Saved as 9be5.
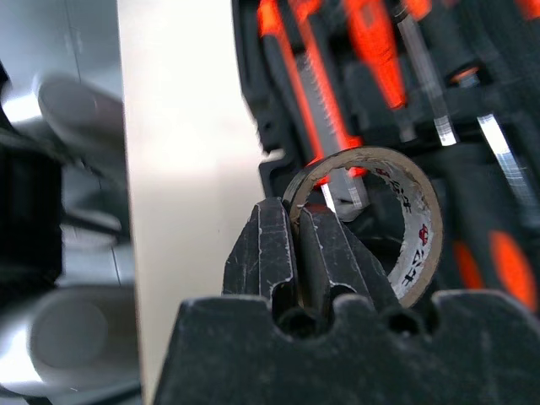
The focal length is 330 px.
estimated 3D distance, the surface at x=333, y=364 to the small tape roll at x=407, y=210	101 mm
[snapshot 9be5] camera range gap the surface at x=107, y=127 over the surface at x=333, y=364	336 mm
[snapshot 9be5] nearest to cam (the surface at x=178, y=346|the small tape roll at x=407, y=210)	The surface at x=178, y=346
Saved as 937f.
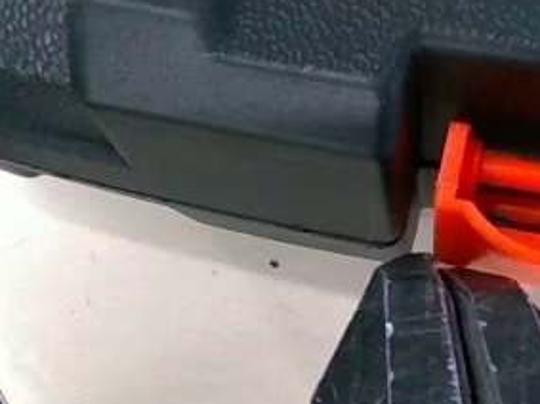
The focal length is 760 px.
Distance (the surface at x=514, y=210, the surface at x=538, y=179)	6 mm
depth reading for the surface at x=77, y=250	156 mm
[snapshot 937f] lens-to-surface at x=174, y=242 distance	153 mm
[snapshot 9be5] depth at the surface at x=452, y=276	142 mm
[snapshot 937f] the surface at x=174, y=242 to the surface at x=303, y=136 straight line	81 mm
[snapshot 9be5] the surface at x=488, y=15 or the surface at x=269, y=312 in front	The surface at x=269, y=312
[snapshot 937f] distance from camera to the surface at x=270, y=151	79 mm
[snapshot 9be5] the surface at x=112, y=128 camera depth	392 mm
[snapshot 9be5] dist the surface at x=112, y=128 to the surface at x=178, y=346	393 mm
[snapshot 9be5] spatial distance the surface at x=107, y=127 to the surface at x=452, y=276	379 mm
